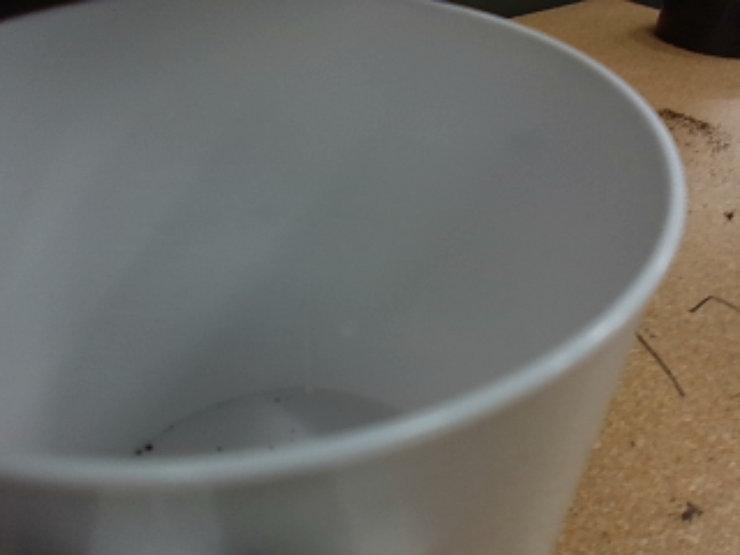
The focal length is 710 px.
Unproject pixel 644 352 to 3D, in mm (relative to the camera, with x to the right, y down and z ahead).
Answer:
(101, 29, 273)

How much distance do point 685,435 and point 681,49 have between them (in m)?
0.48

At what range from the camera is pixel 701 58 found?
604mm

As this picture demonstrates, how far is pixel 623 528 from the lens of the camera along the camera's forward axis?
206mm

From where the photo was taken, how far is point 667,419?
9.62 inches

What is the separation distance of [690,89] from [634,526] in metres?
0.42

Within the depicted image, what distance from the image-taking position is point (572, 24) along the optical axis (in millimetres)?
669

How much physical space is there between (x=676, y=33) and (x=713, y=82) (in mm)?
93

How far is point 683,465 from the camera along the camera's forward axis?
22.8 centimetres

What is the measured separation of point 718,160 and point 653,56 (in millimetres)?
209

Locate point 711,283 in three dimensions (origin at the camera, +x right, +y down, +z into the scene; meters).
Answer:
(0.147, 0.003, 0.317)

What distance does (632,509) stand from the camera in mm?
212

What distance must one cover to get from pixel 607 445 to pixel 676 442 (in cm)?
2.4

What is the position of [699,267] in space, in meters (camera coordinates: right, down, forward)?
(0.146, -0.004, 0.328)

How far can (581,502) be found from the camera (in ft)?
0.70

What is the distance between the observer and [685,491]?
0.22 m

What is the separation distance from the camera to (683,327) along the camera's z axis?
0.29 m
